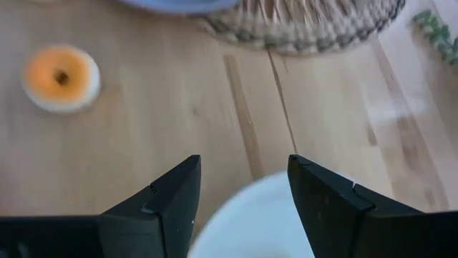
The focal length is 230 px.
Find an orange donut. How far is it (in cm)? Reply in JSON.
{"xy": [61, 76], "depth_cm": 16.5}
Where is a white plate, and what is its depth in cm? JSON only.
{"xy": [253, 229], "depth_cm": 18.2}
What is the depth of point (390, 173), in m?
0.224
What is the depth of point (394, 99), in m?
0.240
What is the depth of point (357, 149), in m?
0.221
